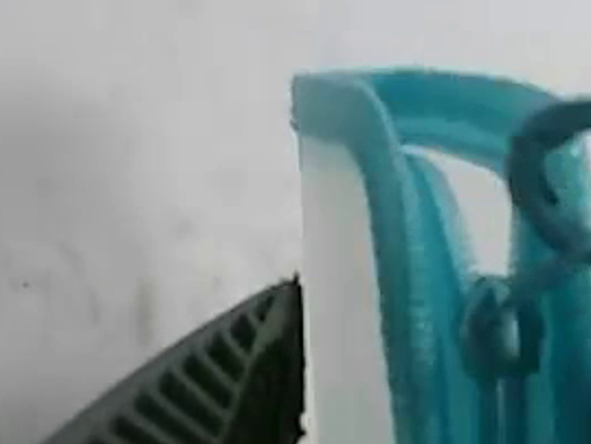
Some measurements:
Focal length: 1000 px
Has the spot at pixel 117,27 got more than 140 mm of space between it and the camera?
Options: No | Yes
Yes
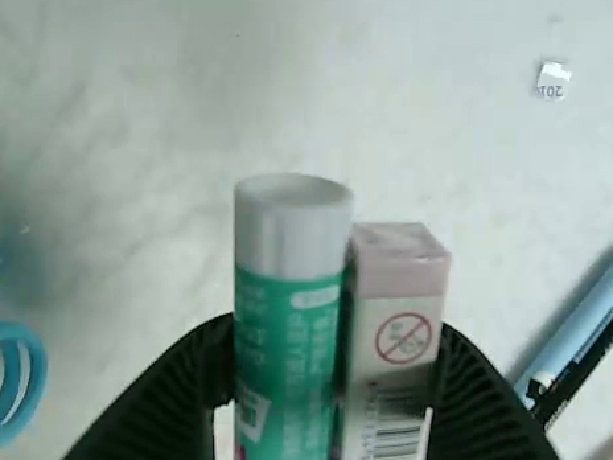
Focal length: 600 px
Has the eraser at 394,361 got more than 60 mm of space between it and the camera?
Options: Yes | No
Yes
